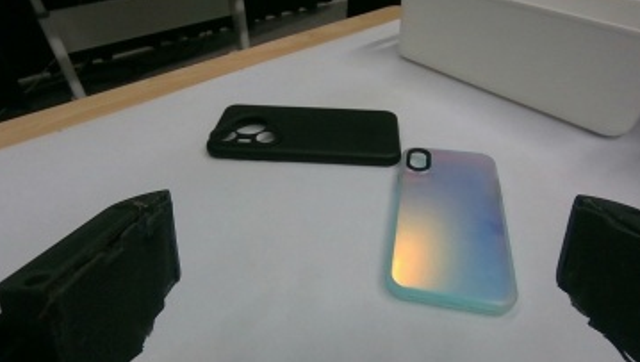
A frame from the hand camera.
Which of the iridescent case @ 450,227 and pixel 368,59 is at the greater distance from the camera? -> pixel 368,59
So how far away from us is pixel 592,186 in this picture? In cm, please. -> 29.9
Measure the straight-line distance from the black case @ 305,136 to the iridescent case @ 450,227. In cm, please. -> 14.5
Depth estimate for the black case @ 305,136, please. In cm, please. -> 33.6
